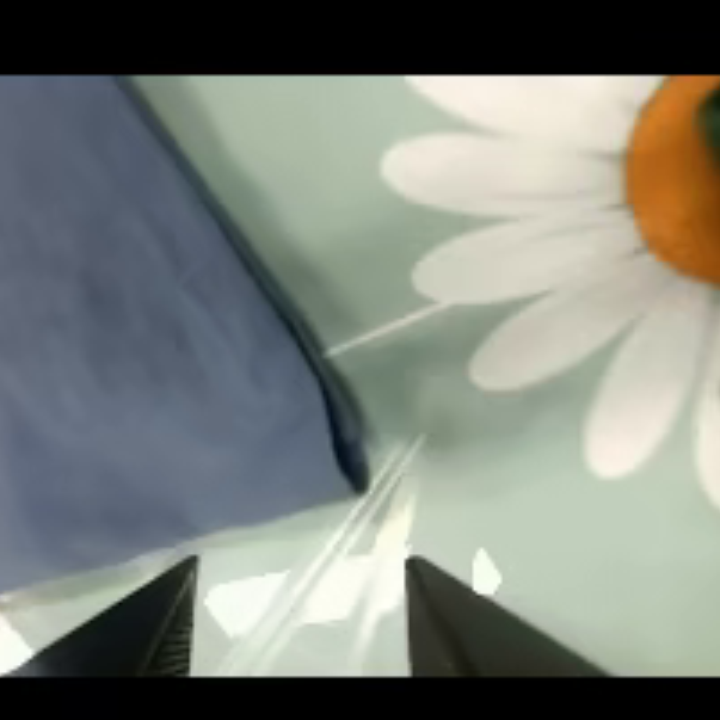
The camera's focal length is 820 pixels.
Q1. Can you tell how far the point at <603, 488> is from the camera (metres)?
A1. 0.182 metres

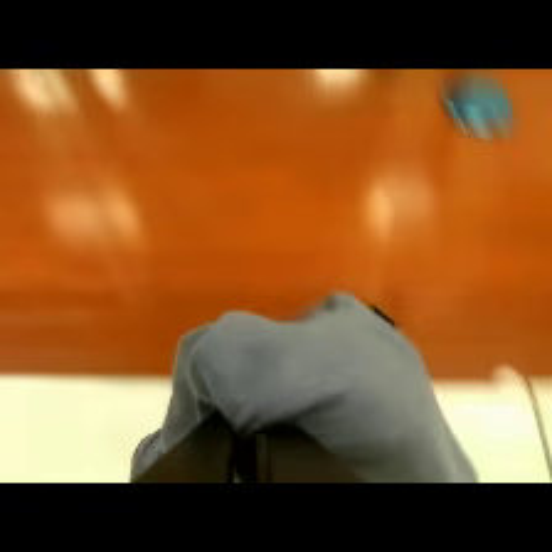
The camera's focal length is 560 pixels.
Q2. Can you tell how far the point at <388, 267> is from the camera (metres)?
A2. 0.662 metres

